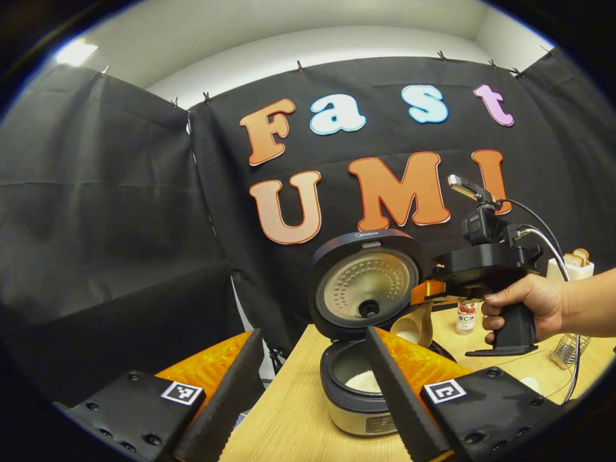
If you stretched a string from the spot at pixel 211,159 straight to the spot at pixel 254,152, how long would it be? Roughly is fine. 0.25 m.
If you stretched a string from the spot at pixel 195,103 straight to the rice cooker at 357,405, how long would it be? Roughly is fine. 1.62 m.
If you stretched a string from the spot at pixel 320,73 straight to the spot at pixel 290,142, how long would it be? Roughly is fine. 0.44 m.
If you stretched a string from the spot at pixel 425,122 straight to the spot at pixel 215,250, how long would it be? Roughly is fine. 1.13 m.
From where the camera sits, does the spot at pixel 215,250 lie nearer than the spot at pixel 425,122? Reply YES or NO. NO.
what depth is the rice cooker at 357,405 at
Roughly is fine. 0.23 m.
Answer this for the image: the spot at pixel 320,73 closer to the camera than the spot at pixel 195,103? Reply YES or NO. YES.
depth from camera for the spot at pixel 290,142
Roughly is fine. 0.92 m.
